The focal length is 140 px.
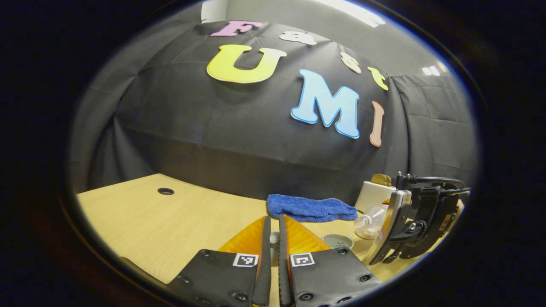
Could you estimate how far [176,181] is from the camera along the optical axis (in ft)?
1.464

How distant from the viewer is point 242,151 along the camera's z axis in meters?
0.499

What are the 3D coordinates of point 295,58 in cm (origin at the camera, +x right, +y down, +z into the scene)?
(12.4, -61.4, 53.9)

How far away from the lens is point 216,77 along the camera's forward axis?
1.477 feet

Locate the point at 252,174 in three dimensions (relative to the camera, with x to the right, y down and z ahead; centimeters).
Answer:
(-7.9, 6.9, 51.2)

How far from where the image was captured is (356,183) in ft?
1.993

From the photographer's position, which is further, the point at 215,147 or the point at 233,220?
the point at 215,147

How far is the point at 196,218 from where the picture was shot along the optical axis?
9.93 inches

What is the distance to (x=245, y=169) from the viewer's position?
0.506 m

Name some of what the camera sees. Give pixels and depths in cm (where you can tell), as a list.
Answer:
- teapot lid (274, 239)
- blue cloth (311, 208): 43.5 cm
- pale box (373, 194): 47.4 cm
- table (170, 225): 18.5 cm
- bottle (370, 221)

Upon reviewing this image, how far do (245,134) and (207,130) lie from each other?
0.151m

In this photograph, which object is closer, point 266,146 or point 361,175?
point 266,146

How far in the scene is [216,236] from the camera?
0.213 m

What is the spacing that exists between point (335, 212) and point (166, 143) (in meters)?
0.729

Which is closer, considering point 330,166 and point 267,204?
point 267,204

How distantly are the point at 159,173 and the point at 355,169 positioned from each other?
3.090 feet

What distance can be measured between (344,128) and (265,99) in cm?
39.3

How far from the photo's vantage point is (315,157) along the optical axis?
55.4cm
